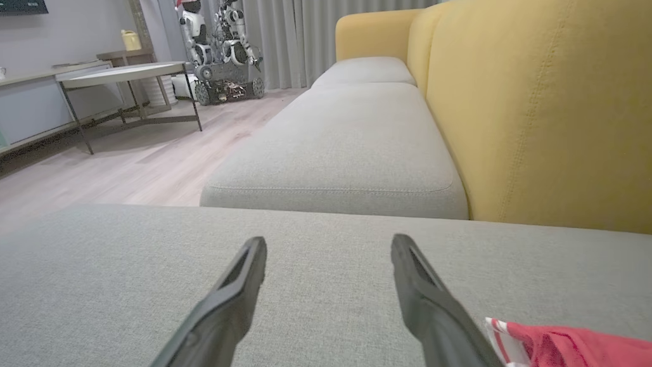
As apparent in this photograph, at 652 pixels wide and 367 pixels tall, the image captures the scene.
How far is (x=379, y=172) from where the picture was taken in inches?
24.57

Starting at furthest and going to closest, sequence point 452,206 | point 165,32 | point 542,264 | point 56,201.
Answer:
point 165,32 → point 56,201 → point 452,206 → point 542,264

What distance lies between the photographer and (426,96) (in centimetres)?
140.3

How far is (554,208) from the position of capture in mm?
488

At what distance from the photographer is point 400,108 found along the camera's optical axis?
1.029m

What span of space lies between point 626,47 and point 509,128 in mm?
159

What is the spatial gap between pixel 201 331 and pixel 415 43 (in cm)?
217.1

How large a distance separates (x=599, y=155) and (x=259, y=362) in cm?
52.3

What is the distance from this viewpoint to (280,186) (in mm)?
631

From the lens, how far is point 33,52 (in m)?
2.336

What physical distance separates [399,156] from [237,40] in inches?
124.86

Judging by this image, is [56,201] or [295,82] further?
[295,82]

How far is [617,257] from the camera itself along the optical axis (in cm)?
32.7

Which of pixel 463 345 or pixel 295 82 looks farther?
pixel 295 82

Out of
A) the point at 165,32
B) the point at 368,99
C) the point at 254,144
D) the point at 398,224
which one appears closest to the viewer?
the point at 398,224

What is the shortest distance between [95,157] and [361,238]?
88.07 inches

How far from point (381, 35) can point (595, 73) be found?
2502 mm

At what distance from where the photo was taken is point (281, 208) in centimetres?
61.8

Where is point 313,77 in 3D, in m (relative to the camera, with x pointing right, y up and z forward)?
(-0.149, 1.232, 3.804)

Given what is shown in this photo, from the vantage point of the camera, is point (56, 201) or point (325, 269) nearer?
point (325, 269)

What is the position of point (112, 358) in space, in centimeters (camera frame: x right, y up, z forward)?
(-17.9, -14.5, 24.0)

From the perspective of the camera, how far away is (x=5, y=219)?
1.317 meters

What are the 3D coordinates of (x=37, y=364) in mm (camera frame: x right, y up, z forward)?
(-249, -154, 240)
